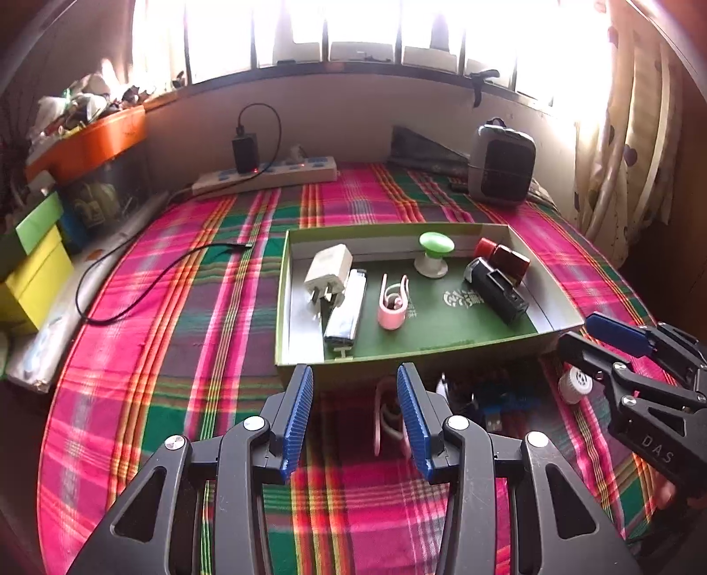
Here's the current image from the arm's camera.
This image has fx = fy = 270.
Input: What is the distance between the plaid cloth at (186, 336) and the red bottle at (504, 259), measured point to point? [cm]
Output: ~30.1 centimeters
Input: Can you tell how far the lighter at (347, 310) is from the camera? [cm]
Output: ~20.8 centimeters
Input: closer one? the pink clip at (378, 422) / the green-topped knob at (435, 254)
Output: The pink clip
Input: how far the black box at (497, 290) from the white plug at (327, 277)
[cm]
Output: ~14.9 centimeters
